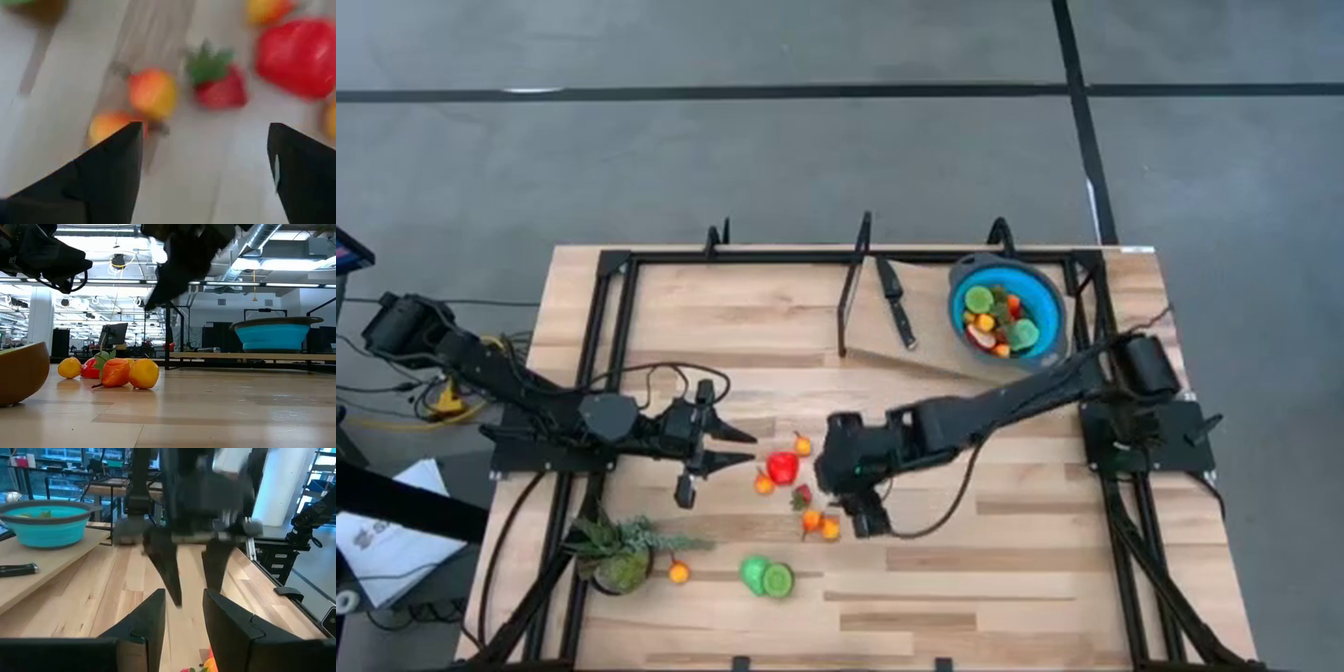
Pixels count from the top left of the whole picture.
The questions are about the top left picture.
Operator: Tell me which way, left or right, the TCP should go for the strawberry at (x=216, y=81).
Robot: Right
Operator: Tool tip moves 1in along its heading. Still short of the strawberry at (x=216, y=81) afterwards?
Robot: Yes
